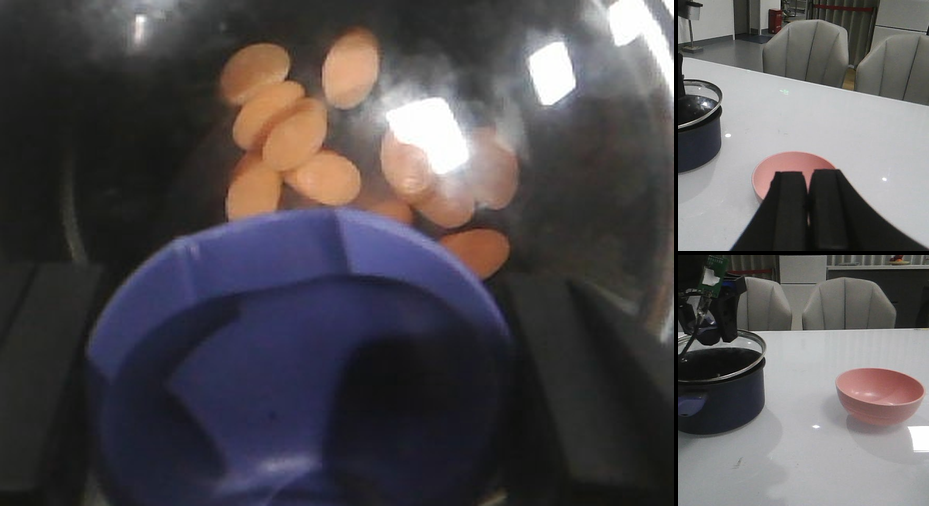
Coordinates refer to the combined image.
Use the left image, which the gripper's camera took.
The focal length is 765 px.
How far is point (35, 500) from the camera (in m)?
0.08
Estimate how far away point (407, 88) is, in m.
0.24
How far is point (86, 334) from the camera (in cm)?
9.8
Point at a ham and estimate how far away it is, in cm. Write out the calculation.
Location: (297, 139)
Endpoints: (267, 165), (326, 110)
Size in pixels = √((326 − 267)² + (165 − 110)²) = 81 px
Actual size ≈ 2.5 cm
Depth = focal length × actual size / size in pixels = 765 × 2.5 / 81 = 23.6 cm
